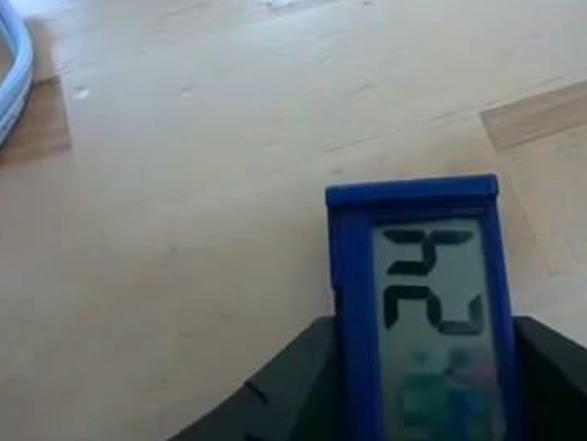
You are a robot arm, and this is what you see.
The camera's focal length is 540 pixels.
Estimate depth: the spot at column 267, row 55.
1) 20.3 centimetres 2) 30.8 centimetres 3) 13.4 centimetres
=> 3
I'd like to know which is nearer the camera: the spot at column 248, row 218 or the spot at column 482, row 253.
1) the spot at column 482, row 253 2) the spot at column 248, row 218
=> 1
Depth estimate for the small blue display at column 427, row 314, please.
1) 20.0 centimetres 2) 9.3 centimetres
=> 2
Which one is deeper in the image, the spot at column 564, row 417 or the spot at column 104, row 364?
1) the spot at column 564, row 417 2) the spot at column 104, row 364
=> 2
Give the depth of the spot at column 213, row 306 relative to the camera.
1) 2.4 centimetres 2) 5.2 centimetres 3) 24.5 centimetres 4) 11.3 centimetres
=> 4
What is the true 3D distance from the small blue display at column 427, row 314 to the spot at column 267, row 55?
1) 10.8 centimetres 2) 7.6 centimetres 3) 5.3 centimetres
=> 2
